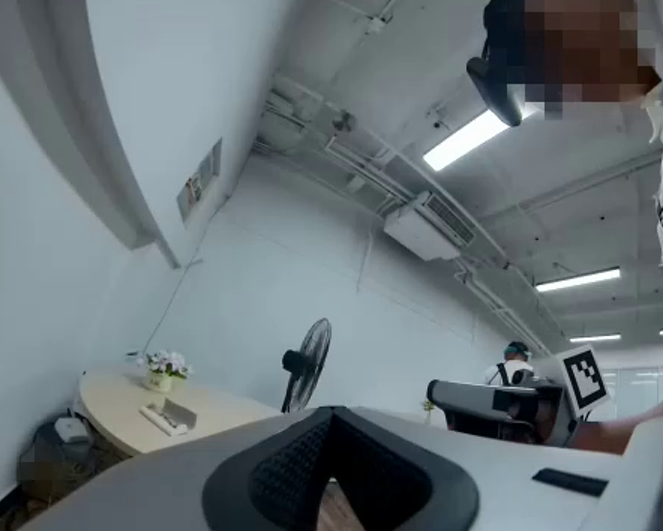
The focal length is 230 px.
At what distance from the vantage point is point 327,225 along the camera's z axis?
9.658 feet

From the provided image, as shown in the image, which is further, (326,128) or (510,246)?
(510,246)

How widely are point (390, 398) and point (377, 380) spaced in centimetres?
34.6

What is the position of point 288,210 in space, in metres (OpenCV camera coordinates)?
(-0.519, -0.679, 2.741)

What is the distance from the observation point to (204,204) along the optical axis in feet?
6.00

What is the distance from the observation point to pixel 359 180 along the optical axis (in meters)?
2.94

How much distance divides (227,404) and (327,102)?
2536 mm

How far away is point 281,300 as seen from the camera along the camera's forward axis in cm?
239.5

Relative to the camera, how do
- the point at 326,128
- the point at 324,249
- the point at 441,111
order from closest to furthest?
the point at 441,111
the point at 326,128
the point at 324,249

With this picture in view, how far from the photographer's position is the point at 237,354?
202.1 centimetres

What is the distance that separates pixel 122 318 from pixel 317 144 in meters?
2.53

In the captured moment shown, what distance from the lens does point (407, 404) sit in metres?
2.70

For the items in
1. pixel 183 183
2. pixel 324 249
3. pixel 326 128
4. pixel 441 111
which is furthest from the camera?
pixel 324 249

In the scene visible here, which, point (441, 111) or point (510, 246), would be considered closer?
point (441, 111)

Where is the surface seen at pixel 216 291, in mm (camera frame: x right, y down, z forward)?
(-1151, 245, 2100)

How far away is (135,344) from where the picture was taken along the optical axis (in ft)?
4.72

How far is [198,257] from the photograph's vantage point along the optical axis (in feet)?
6.90

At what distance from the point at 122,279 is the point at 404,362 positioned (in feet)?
10.50

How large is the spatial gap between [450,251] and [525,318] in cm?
312.9

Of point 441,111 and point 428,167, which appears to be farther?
point 428,167

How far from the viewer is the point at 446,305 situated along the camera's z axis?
11.733 ft

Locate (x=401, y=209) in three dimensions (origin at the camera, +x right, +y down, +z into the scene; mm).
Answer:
(936, -769, 2994)

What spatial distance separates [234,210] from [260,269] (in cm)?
73.7
